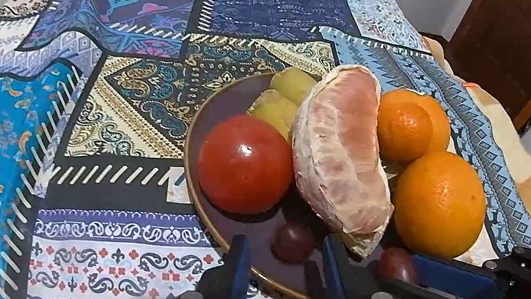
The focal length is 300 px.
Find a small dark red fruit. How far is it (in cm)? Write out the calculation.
Position in the image: (294, 243)
Edge pixels: (281, 260), (304, 225)
Size in pixels = √((304 - 281)² + (260 - 225)²) = 42 px
True size ≈ 2.1 cm
Distance from the camera = focal length · true size / size in pixels = 300 · 2.1 / 42 = 15.0 cm
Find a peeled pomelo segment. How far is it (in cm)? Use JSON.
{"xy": [340, 173], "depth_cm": 13.0}
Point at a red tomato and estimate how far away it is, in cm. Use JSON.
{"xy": [244, 161], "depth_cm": 13.5}
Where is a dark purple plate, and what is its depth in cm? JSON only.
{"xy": [302, 282], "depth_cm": 13.4}
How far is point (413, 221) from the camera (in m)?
0.14
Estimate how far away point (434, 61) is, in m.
0.38
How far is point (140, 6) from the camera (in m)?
0.27
